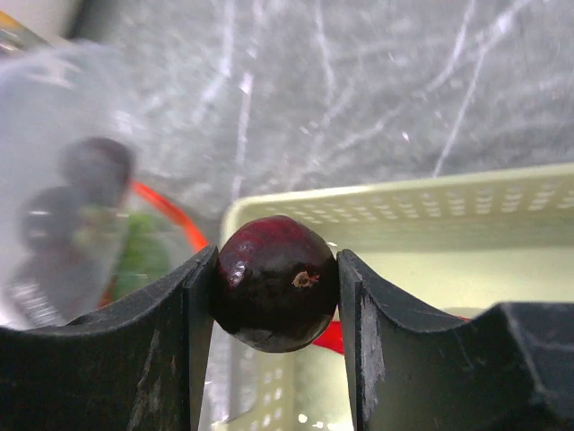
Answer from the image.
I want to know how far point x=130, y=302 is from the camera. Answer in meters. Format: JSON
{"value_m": 0.087}
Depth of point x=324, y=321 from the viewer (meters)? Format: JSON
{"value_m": 0.134}
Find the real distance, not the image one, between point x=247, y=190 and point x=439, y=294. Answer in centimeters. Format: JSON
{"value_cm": 19.3}
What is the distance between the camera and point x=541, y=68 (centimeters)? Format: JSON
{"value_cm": 25.0}
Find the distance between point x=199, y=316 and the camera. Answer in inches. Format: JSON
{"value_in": 4.4}
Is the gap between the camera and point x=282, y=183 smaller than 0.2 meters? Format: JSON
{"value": false}
